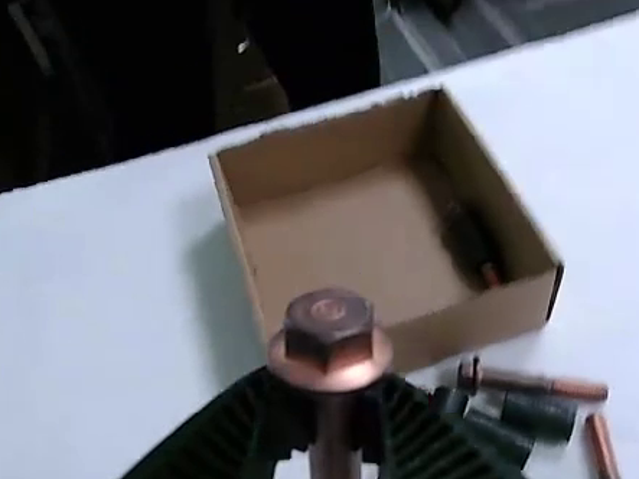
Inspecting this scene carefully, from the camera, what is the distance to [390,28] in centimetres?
170.8

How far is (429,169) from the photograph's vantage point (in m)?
0.46

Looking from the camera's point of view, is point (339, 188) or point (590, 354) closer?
point (590, 354)

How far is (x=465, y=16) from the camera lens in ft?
5.56

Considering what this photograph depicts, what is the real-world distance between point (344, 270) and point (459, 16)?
1.46 meters

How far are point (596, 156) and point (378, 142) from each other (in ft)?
0.49

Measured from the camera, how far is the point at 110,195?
1.608 ft

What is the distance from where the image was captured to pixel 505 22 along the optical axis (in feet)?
5.43

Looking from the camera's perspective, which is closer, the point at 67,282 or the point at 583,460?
the point at 583,460

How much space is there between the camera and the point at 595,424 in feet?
1.03

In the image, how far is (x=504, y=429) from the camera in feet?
1.05

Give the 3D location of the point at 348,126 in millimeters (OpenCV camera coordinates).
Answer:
(19, -75, 434)

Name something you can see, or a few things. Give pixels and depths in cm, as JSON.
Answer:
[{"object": "copper bolt", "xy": [332, 362], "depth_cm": 11.5}]

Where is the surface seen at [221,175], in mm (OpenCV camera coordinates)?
(-63, -41, 425)

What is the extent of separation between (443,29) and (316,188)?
1.35m

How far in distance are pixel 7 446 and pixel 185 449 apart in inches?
12.20

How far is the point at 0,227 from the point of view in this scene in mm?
484

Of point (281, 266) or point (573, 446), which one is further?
point (281, 266)
